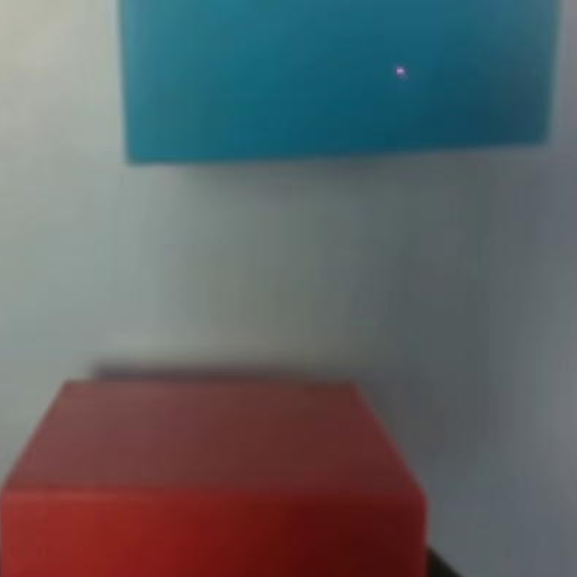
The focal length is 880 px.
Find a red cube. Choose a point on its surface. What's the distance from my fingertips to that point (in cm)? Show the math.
Where the fingertips would meet: pixel (185, 570), depth ~ 12.0 cm
Red cube: pixel (211, 538), depth ~ 8.6 cm
Forward = object depth - fingertip depth = 8.6 - 12.0 = -3.4 cm
Right of the fingertips ~ 0.2 cm
Down from the fingertips ~ -1.2 cm
Straight-line distance = sqrt(forward**2 + right**2 + down**2) = sqrt((-3.4)**2 + 0.2**2 + (-1.2)**2) = 3.6 cm
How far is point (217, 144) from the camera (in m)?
0.099
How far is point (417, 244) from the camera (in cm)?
11.1
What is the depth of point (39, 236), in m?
0.110
